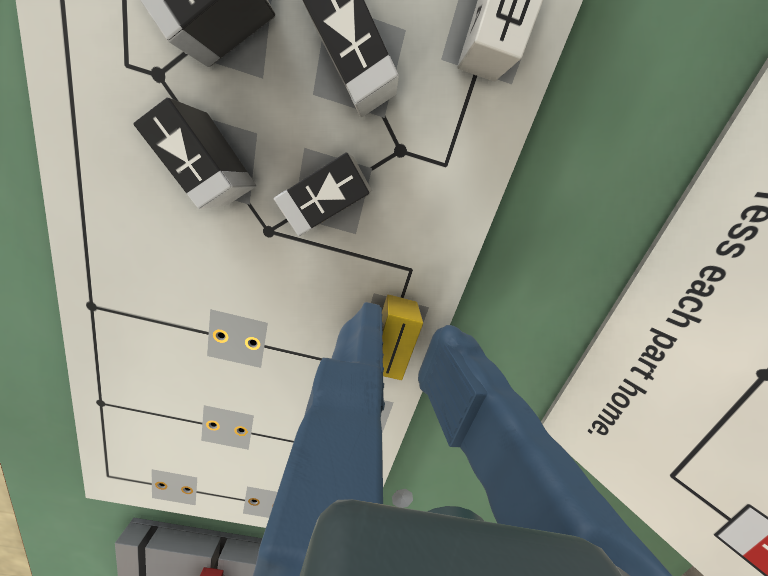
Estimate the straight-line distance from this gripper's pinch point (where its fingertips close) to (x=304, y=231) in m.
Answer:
0.062

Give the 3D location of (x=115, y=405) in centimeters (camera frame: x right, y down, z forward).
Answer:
(-17.8, 7.8, 18.8)

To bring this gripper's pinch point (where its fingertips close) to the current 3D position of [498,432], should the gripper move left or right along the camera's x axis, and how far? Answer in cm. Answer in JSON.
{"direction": "right", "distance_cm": 4.2}

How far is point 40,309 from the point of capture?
0.607 feet

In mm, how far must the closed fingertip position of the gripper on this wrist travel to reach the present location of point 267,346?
71

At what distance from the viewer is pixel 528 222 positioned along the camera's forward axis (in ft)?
0.545

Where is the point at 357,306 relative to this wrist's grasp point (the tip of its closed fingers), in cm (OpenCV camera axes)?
(-1.1, -1.3, 1.4)

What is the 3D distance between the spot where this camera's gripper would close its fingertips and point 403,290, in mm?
29

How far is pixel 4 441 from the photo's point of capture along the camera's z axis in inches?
8.92

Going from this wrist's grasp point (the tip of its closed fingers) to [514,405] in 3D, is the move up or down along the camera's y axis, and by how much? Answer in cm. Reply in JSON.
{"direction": "down", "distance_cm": 1.7}

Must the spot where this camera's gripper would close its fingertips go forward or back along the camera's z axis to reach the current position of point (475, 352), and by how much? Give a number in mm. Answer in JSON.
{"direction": "back", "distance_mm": 22}

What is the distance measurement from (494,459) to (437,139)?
0.133m

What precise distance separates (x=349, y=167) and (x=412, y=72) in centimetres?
5.4

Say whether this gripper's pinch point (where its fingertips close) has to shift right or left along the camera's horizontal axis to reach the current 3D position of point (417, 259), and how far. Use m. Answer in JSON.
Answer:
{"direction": "right", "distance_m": 0.023}

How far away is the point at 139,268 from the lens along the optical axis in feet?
0.507

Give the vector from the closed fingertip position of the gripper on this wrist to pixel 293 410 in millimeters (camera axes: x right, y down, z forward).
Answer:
(-56, 59, 41)

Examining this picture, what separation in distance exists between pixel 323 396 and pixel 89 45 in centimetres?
17.5

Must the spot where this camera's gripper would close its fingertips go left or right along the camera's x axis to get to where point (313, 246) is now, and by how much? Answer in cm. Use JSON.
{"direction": "left", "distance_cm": 3.3}

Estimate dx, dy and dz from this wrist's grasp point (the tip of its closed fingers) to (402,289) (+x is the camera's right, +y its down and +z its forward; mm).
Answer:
(15, -23, 11)

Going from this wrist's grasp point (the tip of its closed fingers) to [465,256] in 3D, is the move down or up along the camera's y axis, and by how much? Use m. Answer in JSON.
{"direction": "up", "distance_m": 0.040}
